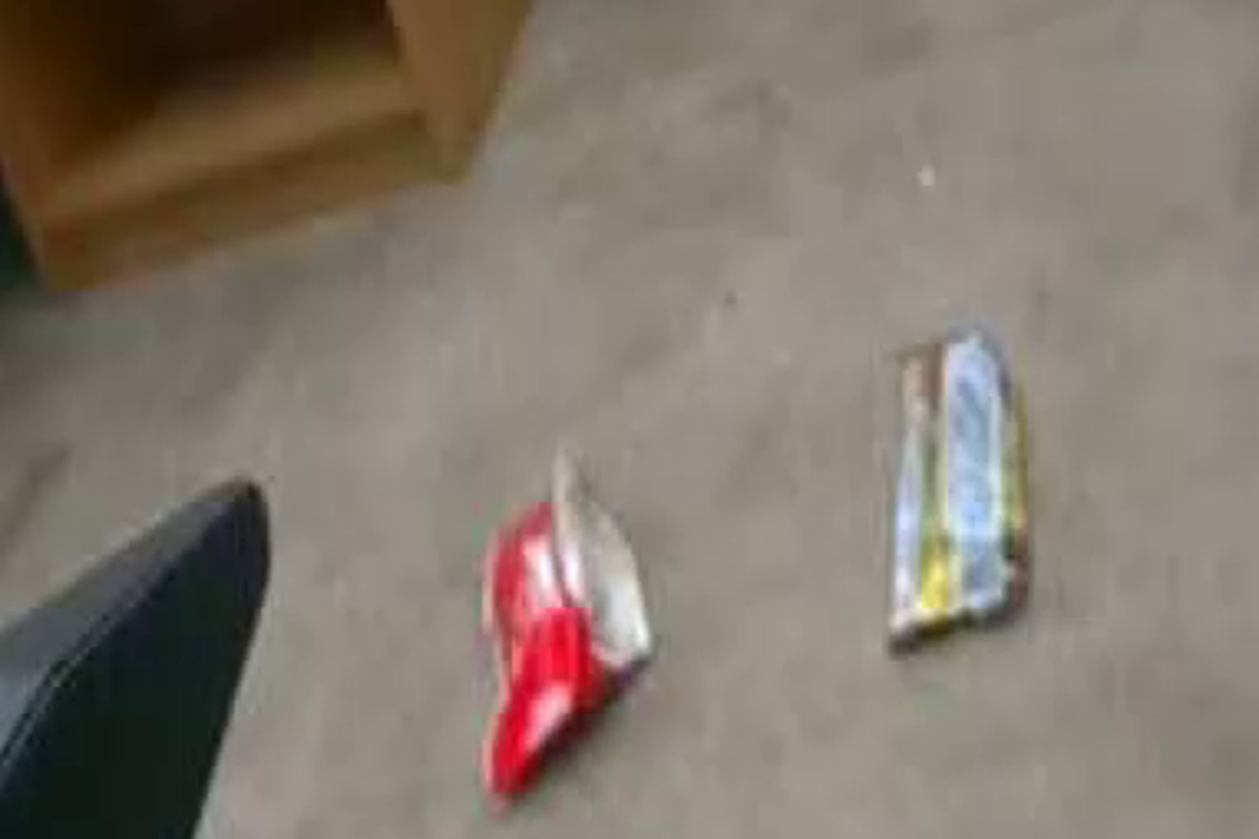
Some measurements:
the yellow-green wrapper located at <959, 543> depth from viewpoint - 85.2 cm
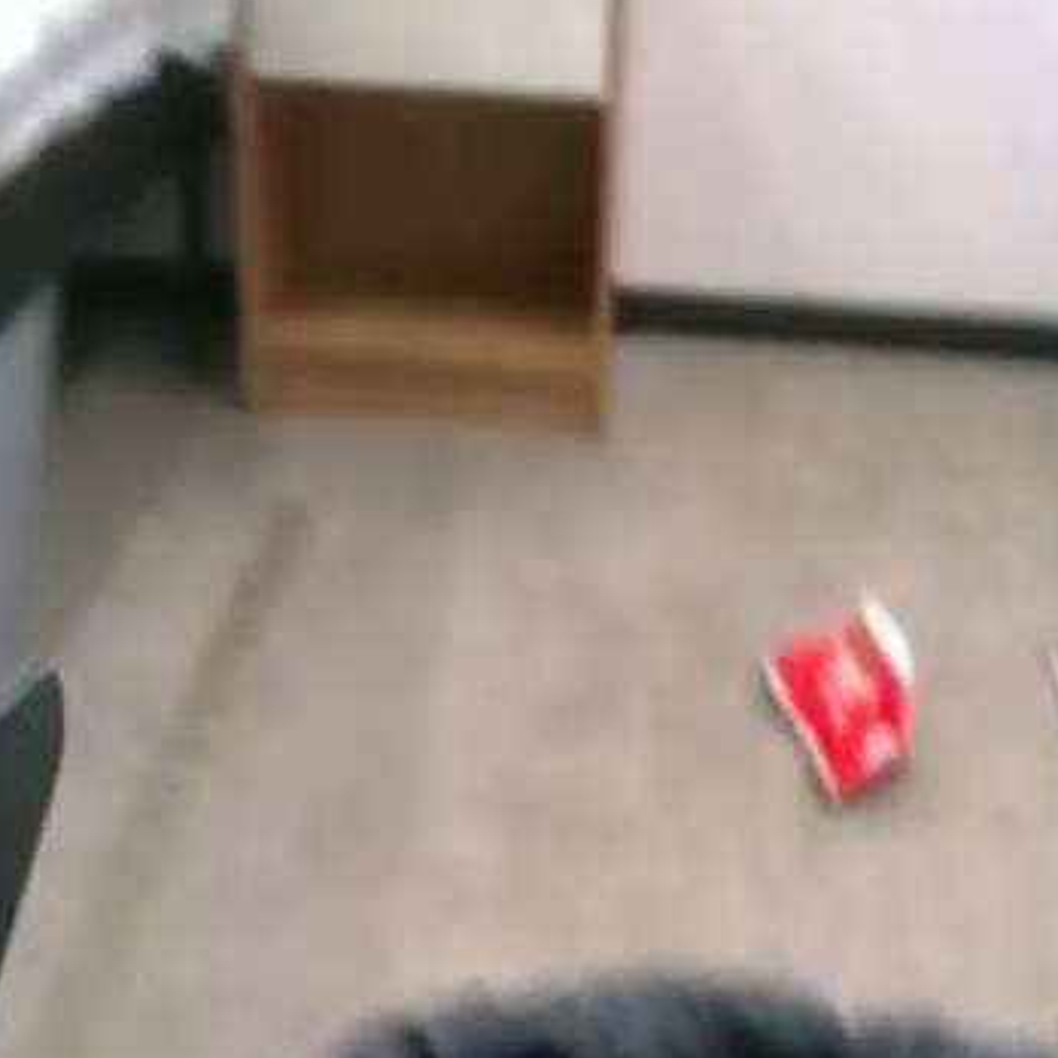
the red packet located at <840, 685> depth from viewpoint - 113.2 cm
